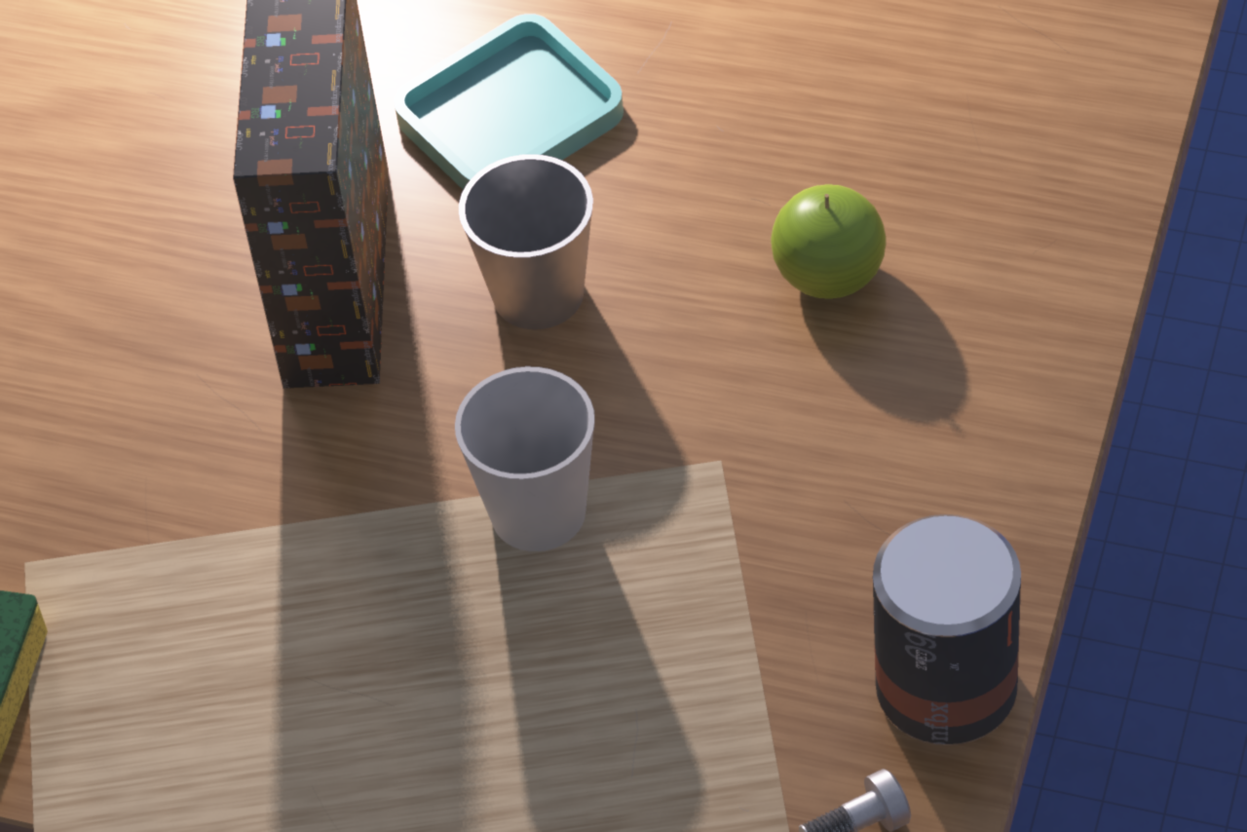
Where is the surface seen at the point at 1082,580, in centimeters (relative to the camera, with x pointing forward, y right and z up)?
(271.2, 34.6, -12.4)

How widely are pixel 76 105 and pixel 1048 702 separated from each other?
889mm

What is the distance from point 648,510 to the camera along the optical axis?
1972 millimetres

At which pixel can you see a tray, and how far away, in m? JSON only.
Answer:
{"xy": [509, 99], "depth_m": 2.159}

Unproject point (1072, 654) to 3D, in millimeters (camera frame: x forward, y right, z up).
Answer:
(2673, 333, -177)

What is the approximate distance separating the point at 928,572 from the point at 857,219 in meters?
0.28

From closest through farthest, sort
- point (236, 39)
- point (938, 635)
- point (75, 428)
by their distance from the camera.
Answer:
point (938, 635) < point (75, 428) < point (236, 39)

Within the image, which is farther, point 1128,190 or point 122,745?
point 1128,190

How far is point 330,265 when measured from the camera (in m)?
1.95

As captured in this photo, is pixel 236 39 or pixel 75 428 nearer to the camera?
pixel 75 428

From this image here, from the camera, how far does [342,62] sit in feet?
6.37

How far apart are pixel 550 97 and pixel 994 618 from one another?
52.4cm

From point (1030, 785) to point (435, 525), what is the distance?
775 mm

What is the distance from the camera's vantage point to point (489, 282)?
2030 millimetres

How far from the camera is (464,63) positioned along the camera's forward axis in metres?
2.17

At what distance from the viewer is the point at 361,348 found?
2.01 metres

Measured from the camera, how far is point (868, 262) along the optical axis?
2019 millimetres

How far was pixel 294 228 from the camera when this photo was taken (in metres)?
1.93
